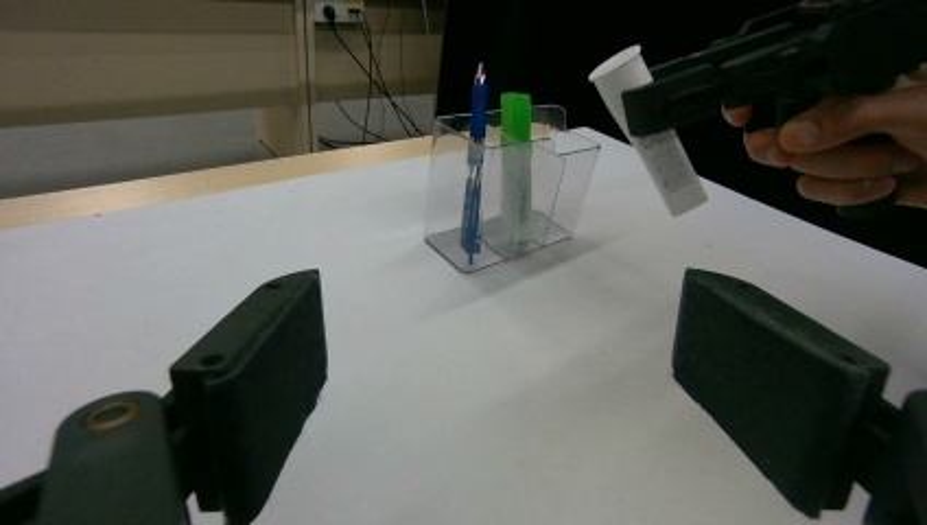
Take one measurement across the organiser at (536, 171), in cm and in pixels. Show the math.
True span ~ 13.0 cm
Opposite edges: (429, 189), (587, 189)
Span in the image = 587 - 429 = 158 px
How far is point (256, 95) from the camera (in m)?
1.60
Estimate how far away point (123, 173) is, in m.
1.79
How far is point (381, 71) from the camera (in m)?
1.71
